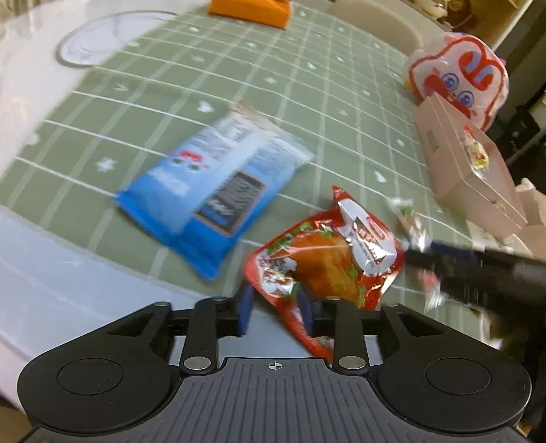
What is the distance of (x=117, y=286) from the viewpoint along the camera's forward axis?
144mm

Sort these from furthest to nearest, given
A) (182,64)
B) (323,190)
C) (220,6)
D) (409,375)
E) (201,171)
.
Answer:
(220,6)
(182,64)
(323,190)
(201,171)
(409,375)

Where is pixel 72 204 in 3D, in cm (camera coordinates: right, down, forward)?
(-15.1, -1.3, 15.5)

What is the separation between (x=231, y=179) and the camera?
7.39 inches

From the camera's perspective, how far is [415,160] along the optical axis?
32.2cm

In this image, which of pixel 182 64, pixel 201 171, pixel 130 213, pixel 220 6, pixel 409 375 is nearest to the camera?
pixel 409 375

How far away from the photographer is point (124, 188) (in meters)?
0.175

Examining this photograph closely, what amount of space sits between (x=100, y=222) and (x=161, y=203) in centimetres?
5.0

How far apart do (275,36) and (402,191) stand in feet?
1.138

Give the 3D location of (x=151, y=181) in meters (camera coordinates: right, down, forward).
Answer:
(-0.086, -0.028, 0.171)

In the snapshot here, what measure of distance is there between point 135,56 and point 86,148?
0.537ft

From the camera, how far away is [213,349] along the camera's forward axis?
0.218 feet

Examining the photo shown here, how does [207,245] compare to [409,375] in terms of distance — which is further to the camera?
[207,245]

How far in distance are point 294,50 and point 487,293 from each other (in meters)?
0.425

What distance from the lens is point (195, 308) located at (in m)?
0.089

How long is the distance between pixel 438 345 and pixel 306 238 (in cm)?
12.5

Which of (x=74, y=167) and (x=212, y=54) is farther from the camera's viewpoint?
(x=212, y=54)

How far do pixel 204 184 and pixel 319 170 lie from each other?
11.4 cm

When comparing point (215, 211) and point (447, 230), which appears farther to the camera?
point (447, 230)

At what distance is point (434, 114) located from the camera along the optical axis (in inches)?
13.25

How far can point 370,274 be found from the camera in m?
0.180

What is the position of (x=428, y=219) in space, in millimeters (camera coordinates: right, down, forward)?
(180, -3, 267)

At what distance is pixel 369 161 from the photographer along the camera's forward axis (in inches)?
10.98
